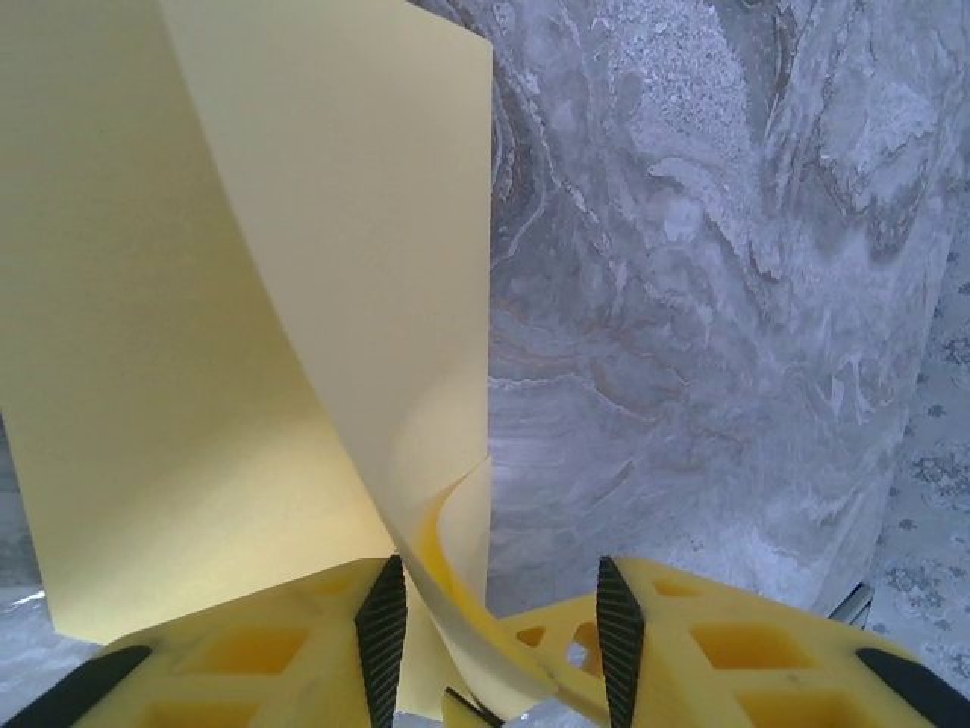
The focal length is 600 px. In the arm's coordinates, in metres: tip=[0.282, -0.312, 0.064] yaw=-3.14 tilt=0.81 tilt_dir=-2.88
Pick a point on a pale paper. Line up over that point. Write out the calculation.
Pale paper: at (344, 112)
Going straight down, the gripper lands at: (342, 491)
Offset right in the picture ≈ 0.005 m
Offset up in the picture ≈ 0.075 m
Picture right, in the arm's axes = (cos(yaw), sin(yaw)) = (cos(-3.14), sin(-3.14)) = (-1.000, -0.002)
Picture up, in the arm's axes = (-sin(yaw), cos(yaw)) = (0.002, -1.000)
Move = offset right × picture right + offset up × picture up = 0.005 × (-1.000, -0.002) + 0.075 × (0.002, -1.000) = (-0.005, -0.075) m
Goal = tip + move = (0.282, -0.312) + (-0.005, -0.075) = (0.277, -0.387) m
Length of the move = √((-0.005)² + (-0.075)²) = 0.075 m
Lined up before moving (within 0.02 m)? 0.075 ≥ 0.02, so no
